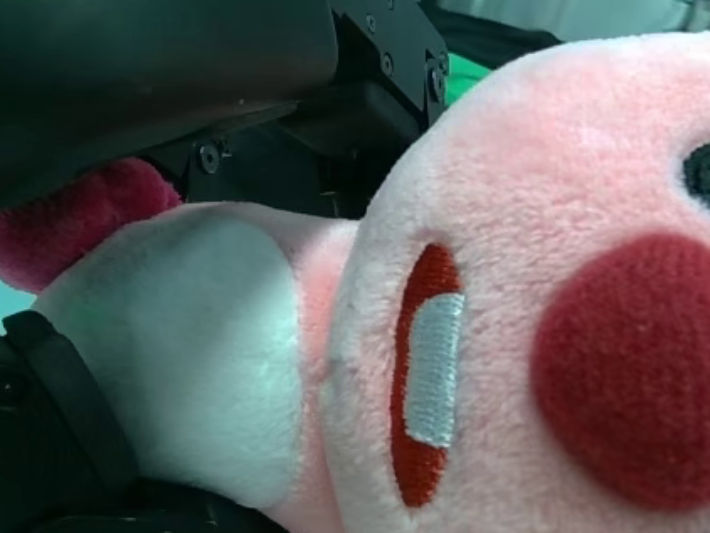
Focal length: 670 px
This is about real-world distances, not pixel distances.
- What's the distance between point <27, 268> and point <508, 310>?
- I get 71mm.
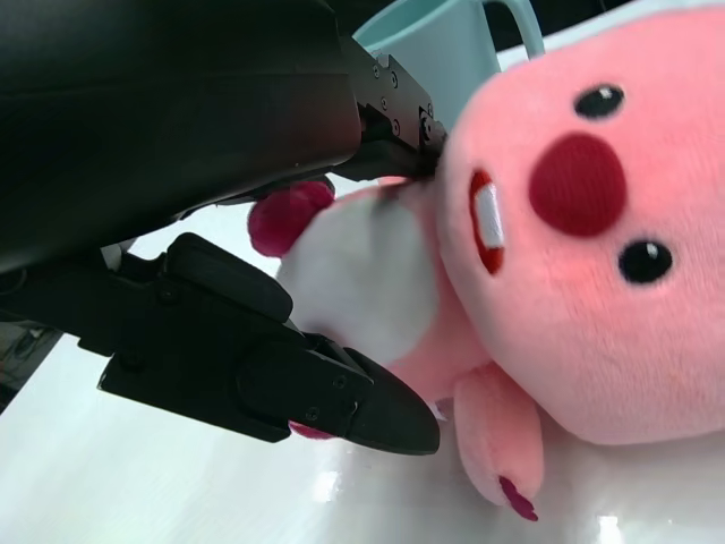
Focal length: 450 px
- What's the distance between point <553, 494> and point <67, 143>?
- I get 162mm.
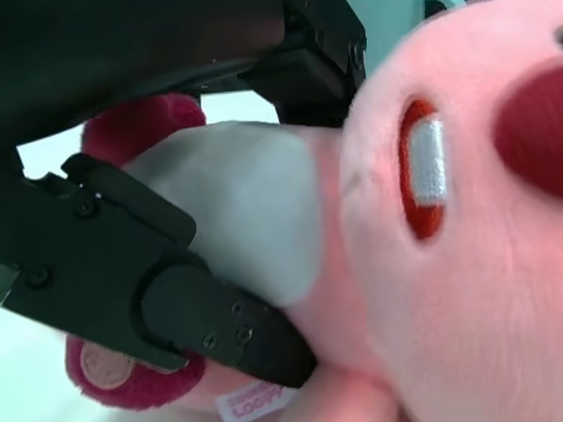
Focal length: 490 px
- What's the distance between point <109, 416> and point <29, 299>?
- I get 97mm.
